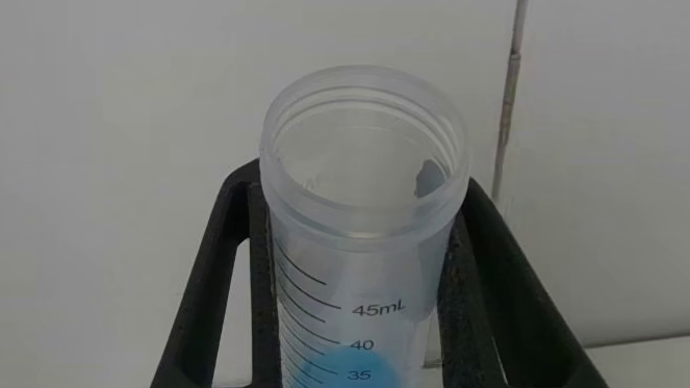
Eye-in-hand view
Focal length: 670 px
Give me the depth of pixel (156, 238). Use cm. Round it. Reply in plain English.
Maybe 31 centimeters.

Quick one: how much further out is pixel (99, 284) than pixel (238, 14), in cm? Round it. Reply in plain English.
7 centimeters.

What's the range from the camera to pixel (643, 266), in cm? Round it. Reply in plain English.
Close to 38 centimeters.

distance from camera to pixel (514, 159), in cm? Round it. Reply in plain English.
Roughly 32 centimeters.

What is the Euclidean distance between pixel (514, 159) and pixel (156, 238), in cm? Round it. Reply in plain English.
I'd say 17 centimeters.

